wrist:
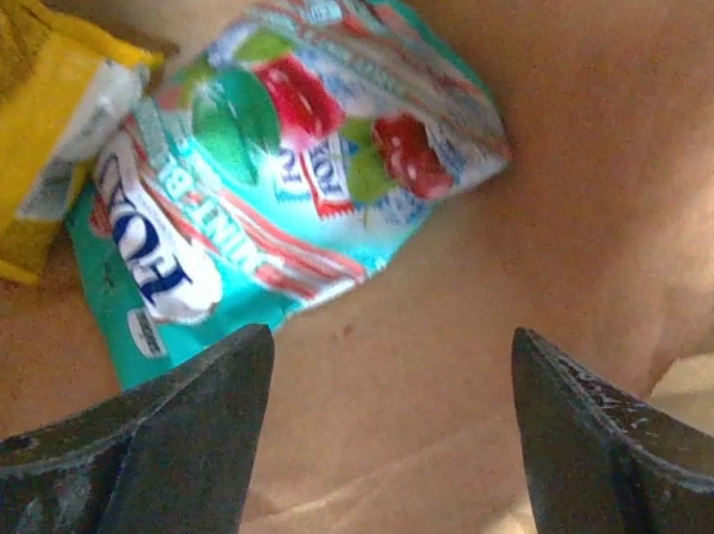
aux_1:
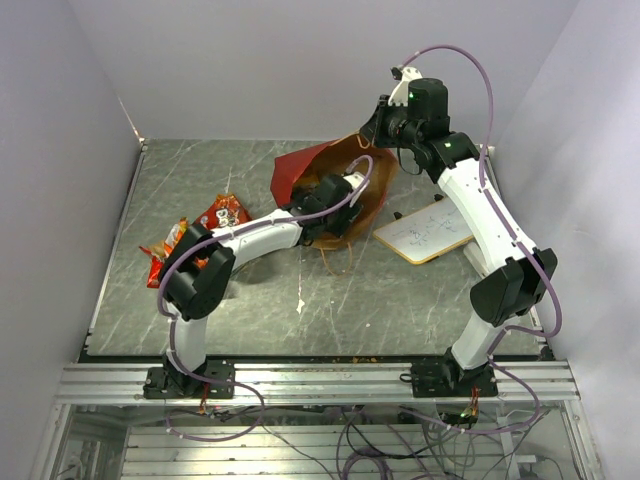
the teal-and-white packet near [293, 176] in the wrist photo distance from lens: 20.4 cm
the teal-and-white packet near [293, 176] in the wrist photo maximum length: 16.4 cm
